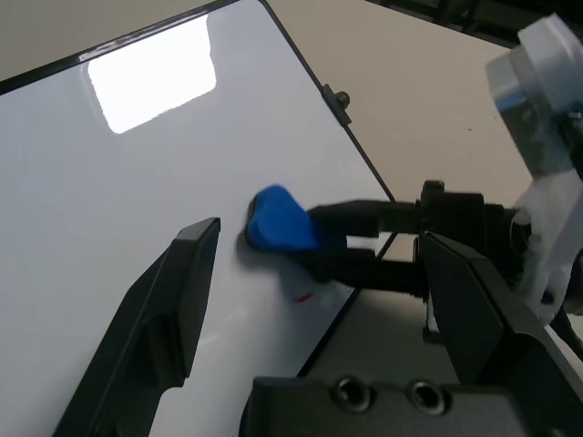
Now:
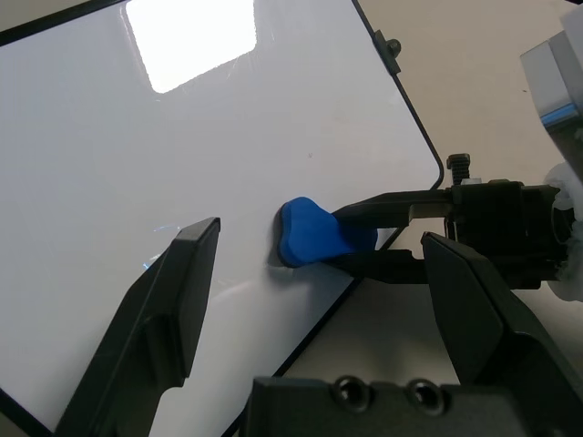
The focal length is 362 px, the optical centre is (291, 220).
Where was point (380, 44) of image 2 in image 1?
[328, 96]
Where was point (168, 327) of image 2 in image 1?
on the gripper
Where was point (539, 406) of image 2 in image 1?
on the gripper
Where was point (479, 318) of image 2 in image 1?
on the gripper
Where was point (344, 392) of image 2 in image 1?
on the gripper
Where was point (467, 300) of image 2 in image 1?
on the gripper
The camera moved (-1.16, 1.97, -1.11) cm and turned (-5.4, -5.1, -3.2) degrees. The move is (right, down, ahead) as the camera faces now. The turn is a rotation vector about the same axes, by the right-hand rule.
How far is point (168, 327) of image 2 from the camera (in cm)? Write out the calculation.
Match in image 1: it moves with the camera, so can't triangulate
Depth: about 7.9 cm
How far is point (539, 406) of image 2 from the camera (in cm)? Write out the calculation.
Match in image 1: it moves with the camera, so can't triangulate
Depth: about 7.4 cm
